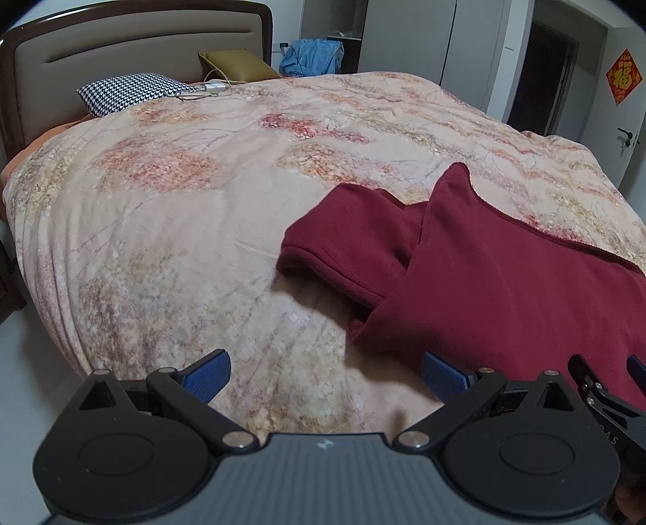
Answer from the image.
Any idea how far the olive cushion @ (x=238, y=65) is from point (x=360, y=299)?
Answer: Roughly 1684 millimetres.
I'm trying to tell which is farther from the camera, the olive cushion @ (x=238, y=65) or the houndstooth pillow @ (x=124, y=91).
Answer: The olive cushion sits farther back.
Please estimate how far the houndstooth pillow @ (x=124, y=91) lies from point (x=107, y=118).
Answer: roughly 430 millimetres
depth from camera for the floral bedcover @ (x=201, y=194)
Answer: 292 millimetres, roughly.
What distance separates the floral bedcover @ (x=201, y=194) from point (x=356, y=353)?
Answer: It's about 231 millimetres.
